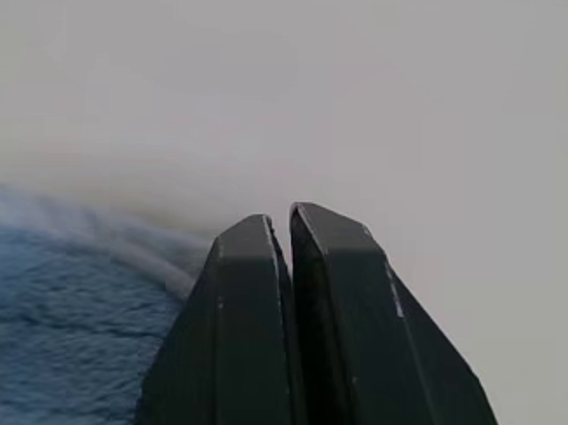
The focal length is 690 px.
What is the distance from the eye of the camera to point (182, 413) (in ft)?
0.204

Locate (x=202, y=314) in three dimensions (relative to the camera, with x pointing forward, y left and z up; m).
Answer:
(0.072, 0.008, -0.011)

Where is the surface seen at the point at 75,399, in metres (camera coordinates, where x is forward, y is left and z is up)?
(0.085, 0.026, -0.024)

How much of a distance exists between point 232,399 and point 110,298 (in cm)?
4.0

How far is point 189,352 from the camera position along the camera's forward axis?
6.8 centimetres

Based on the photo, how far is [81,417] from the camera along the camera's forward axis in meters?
0.084

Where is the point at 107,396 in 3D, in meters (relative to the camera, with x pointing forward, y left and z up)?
(0.086, 0.022, -0.023)

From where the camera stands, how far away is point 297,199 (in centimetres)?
11.3

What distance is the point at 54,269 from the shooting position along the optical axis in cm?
9.6

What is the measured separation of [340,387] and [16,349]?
0.156ft

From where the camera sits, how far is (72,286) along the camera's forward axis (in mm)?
95

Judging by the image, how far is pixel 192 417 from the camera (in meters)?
0.062

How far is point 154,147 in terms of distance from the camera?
0.114 meters

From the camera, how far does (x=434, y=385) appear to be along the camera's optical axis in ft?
0.214
